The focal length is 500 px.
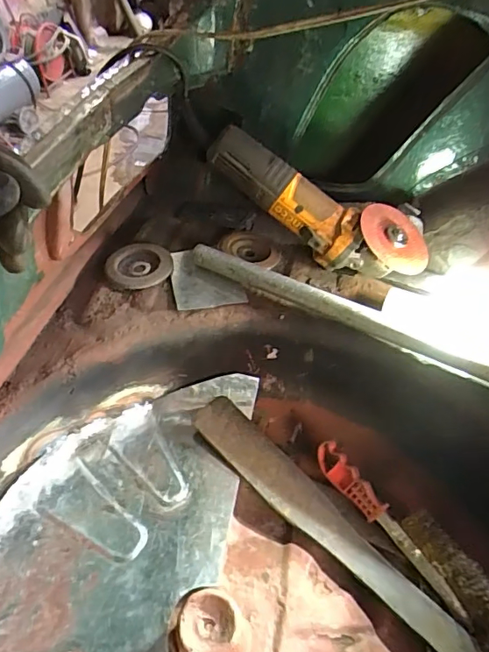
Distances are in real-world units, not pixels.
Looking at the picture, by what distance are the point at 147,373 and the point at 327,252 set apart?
26.7cm

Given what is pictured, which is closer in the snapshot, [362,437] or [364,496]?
[364,496]

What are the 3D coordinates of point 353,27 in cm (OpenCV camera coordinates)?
(12.2, -33.5, 55.3)

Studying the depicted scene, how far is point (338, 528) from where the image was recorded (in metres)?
0.55

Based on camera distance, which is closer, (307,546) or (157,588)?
(157,588)

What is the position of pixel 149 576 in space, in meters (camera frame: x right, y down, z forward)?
(-0.096, 0.251, 0.501)

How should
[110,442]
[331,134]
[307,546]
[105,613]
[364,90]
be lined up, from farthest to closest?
[331,134] > [364,90] > [110,442] > [307,546] > [105,613]

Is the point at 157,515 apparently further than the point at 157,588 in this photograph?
Yes

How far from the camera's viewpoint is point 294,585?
503 millimetres

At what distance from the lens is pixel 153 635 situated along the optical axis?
461mm

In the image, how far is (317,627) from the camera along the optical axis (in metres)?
0.48

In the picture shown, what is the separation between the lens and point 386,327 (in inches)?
21.50

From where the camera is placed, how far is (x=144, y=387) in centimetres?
63.1

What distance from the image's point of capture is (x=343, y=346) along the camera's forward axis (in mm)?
587

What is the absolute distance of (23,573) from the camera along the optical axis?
1.678ft

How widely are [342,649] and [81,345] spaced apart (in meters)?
0.41

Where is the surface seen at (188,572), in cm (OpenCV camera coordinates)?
(-5.6, 24.7, 50.2)

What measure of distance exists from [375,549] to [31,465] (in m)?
0.39

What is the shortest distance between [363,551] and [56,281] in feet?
1.51

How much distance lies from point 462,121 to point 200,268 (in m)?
0.36

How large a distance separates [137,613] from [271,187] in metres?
0.47

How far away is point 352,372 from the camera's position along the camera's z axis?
60.0 cm

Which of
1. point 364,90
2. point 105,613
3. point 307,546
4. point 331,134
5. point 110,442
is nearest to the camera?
point 105,613
